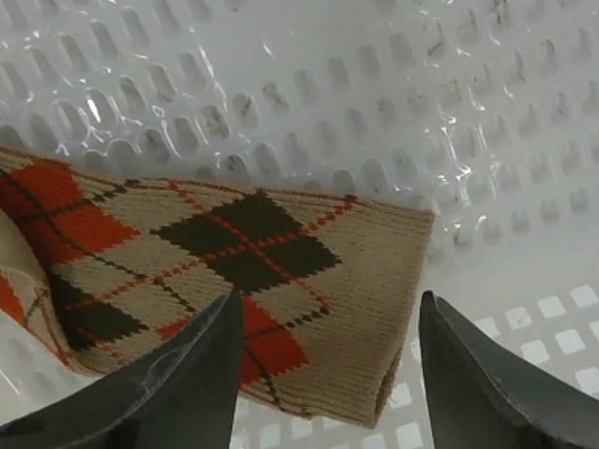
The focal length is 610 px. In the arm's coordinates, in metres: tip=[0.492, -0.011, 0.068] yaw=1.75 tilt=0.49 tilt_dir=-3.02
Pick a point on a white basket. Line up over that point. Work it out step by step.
White basket: at (573, 49)
Going straight down, the gripper lands at: (324, 247)
Gap right in the image ≈ 0.072 m
Gap up in the image ≈ 0.057 m
Image right, in the arm's axes = (cos(yaw), sin(yaw)) = (cos(1.75), sin(1.75)) = (-0.178, 0.984)
Image up, in the arm's axes = (-sin(yaw), cos(yaw)) = (-0.984, -0.178)
Move = gap right × image right + gap up × image up = 0.072 × (-0.178, 0.984) + 0.057 × (-0.984, -0.178) = (-0.069, 0.061) m
New position = tip + move = (0.492, -0.011) + (-0.069, 0.061) = (0.423, 0.050) m
Distance to move = √((-0.069)² + 0.061²) = 0.092 m
Lined up to begin with (within 0.02 m)? 0.092 ≥ 0.02, so no
